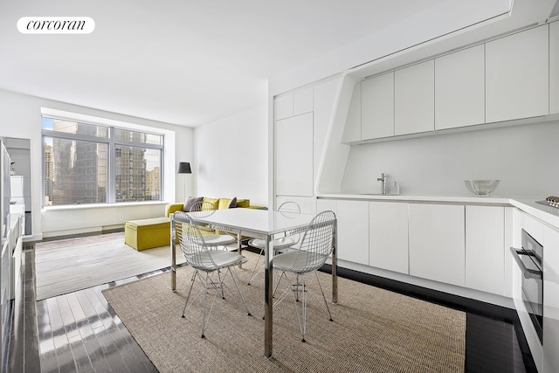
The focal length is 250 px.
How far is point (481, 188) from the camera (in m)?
2.459
